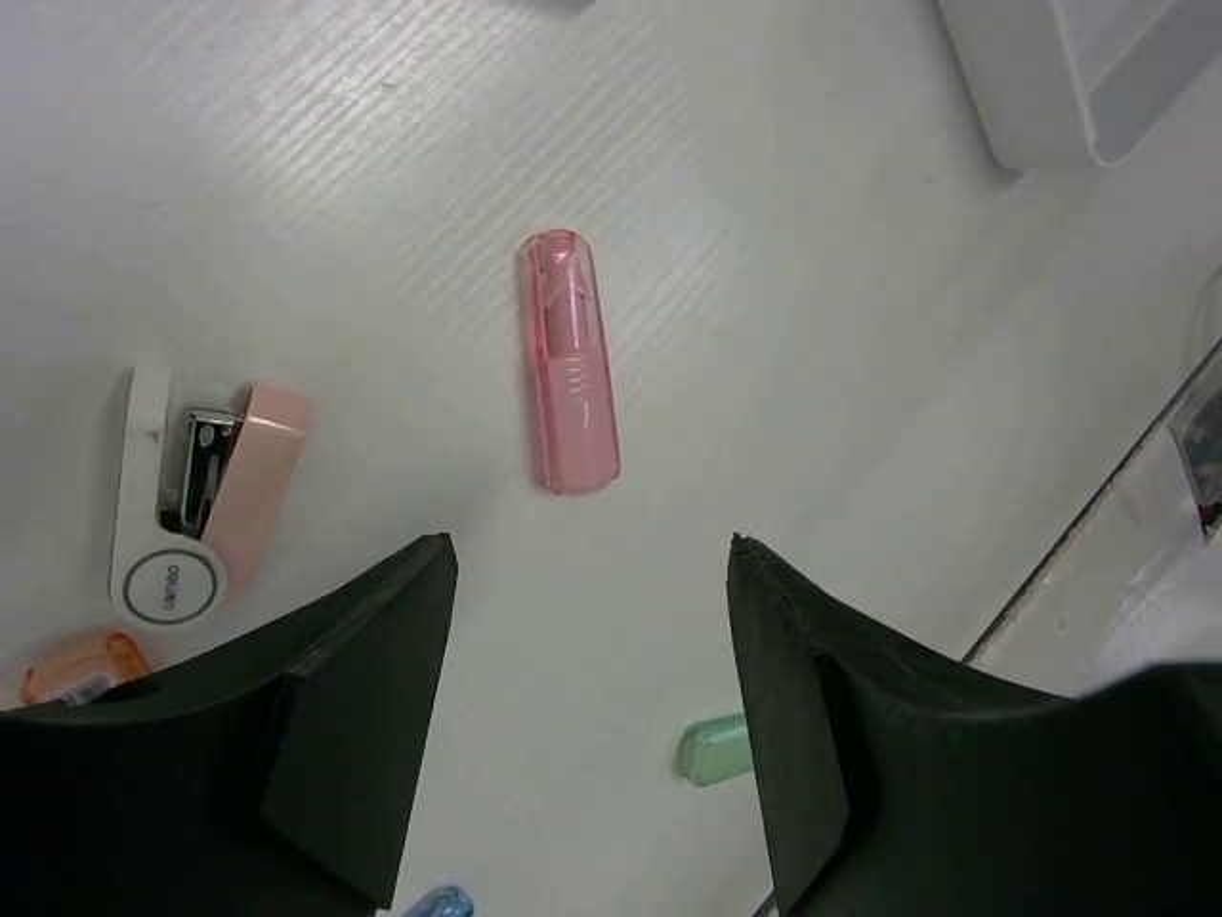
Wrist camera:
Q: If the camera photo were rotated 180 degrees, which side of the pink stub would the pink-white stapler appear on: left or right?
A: right
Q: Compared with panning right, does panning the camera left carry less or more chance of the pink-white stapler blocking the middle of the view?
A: more
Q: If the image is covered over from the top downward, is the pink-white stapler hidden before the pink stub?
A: no
